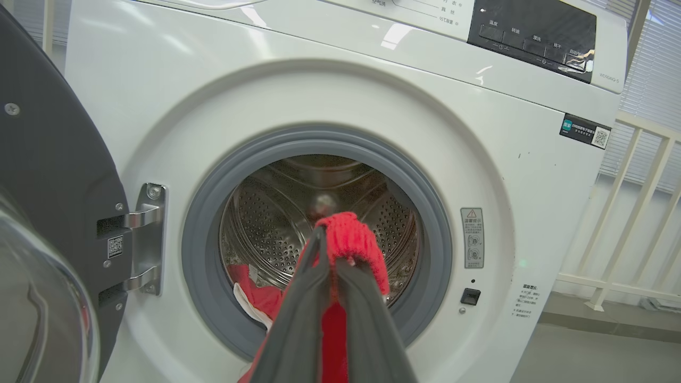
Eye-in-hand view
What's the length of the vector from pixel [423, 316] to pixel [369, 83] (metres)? 0.286 metres.
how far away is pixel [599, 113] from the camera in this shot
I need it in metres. 0.280 metres.
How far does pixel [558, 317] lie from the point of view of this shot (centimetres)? 108.7 centimetres.
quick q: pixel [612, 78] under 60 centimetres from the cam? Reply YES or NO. YES.
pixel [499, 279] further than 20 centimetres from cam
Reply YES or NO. YES.
